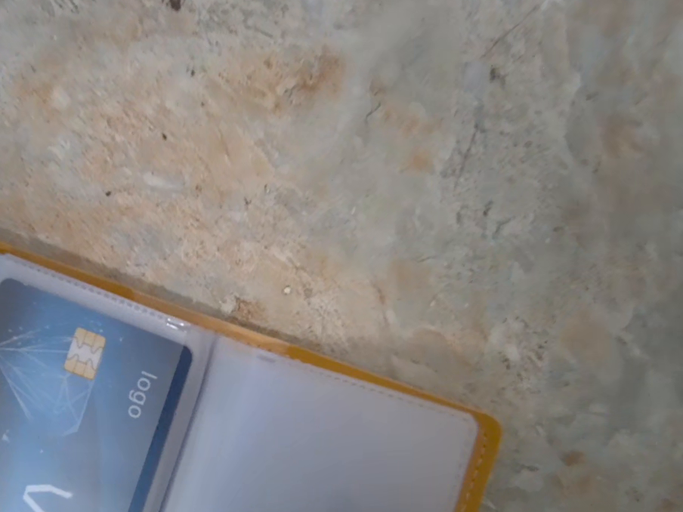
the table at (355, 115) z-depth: 0.16m
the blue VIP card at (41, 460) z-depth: 0.11m
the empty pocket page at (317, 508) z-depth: 0.11m
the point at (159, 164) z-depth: 0.14m
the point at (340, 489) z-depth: 0.11m
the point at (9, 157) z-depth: 0.13m
